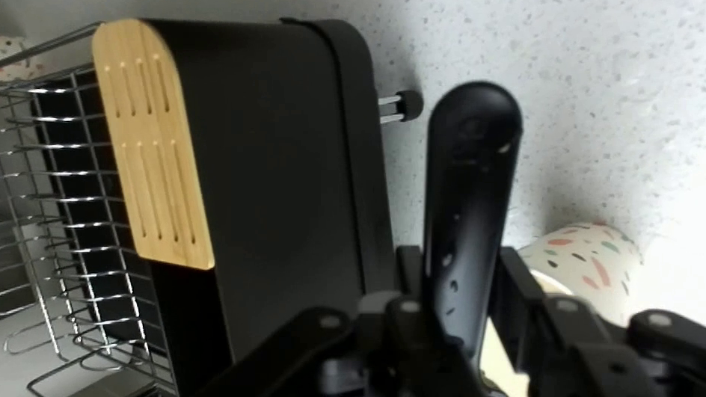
Let me know the depth of the spot at column 173, row 78.
(a) 22.7 centimeters (b) 32.5 centimeters
(a)
Quick one: depth of the spot at column 663, row 242?
(a) 30.1 centimeters (b) 16.7 centimeters
(a)
what is distance of the spot at column 563, row 259 to the camera
(a) 25.5 centimeters (b) 41.5 centimeters
(a)
For this image, determine the depth of the spot at column 84, row 191.
(a) 85.1 centimeters (b) 52.0 centimeters
(b)
How far into the scene is the spot at column 81, row 377, counting from the camera?
(a) 33.3 centimeters (b) 66.6 centimeters
(b)
Estimate the true distance between the spot at column 81, row 377 and the spot at column 84, row 191.
(a) 28.2 centimeters (b) 47.7 centimeters (c) 16.6 centimeters
(a)
distance camera the spot at column 630, row 91
(a) 29.3 centimeters (b) 61.6 centimeters
(a)
